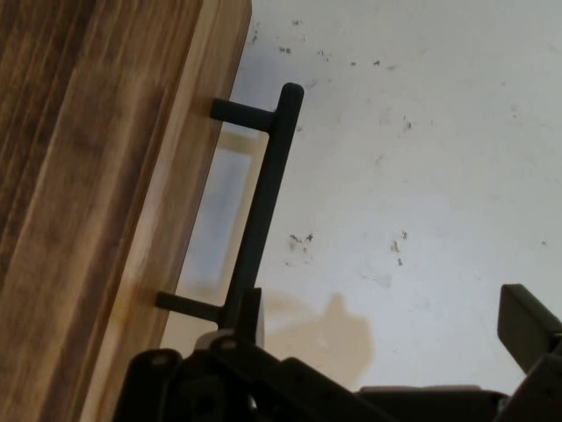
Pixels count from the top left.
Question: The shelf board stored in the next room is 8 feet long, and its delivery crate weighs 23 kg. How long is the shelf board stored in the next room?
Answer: 8 feet

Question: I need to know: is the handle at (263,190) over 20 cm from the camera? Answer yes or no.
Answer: yes

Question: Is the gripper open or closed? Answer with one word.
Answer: Open

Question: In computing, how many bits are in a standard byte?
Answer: eight bits

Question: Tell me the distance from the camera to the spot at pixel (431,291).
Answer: 38.8 cm

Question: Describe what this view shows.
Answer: A brown wooden piece with a black bar handle on its edge fills the left side of the view. To the right is a pale, speckled surface. Parts of a black gripper reach in along the bottom and right edges.

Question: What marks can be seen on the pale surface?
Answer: small dark specks and smudges

